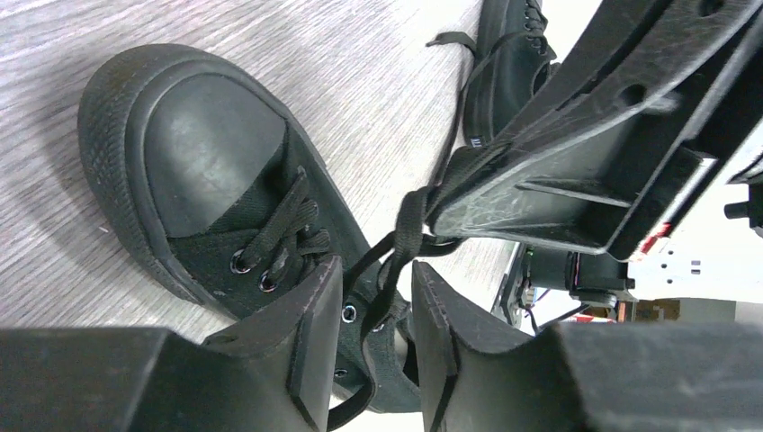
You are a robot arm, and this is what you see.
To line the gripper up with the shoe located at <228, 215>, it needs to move 2.0 inches left.
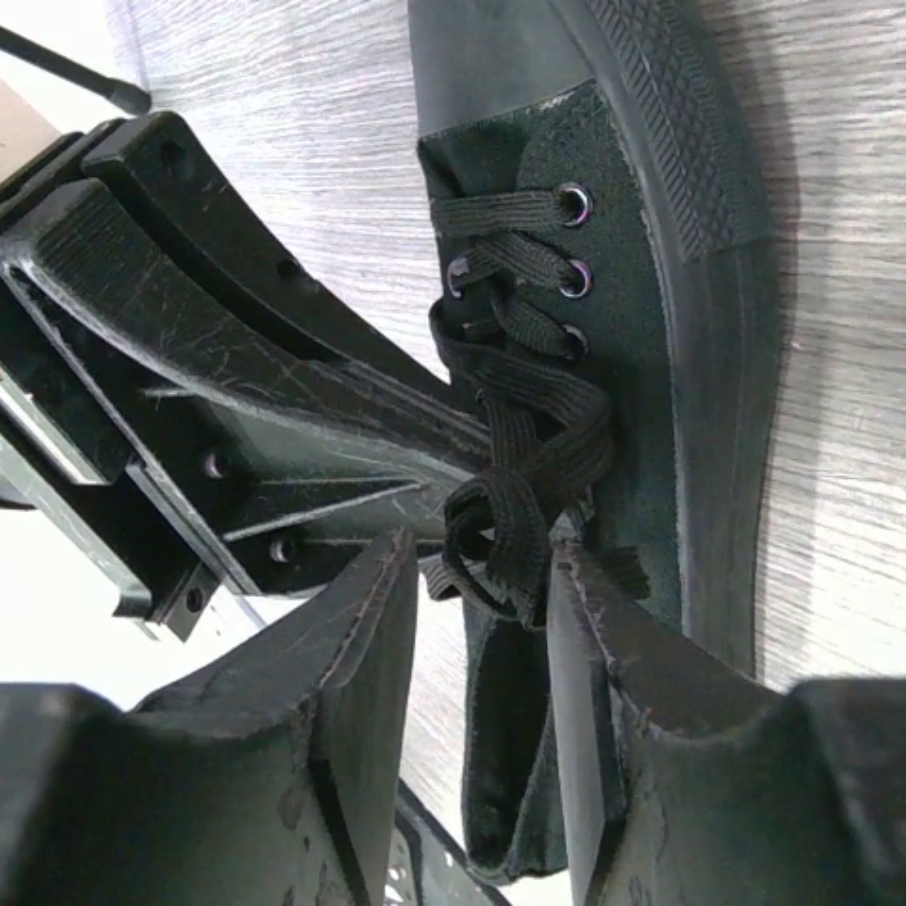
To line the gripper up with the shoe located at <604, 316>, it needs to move 1.1 inches right.
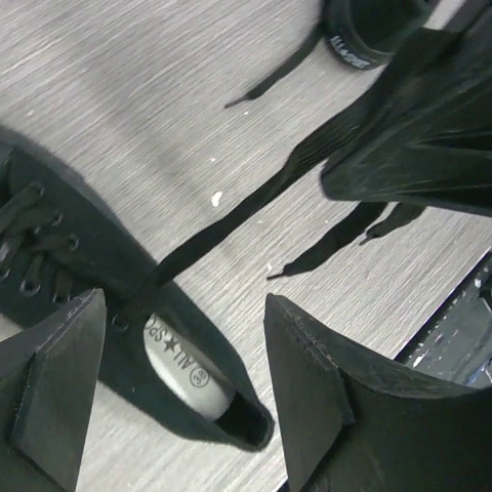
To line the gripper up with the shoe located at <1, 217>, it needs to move 3.6 inches left.
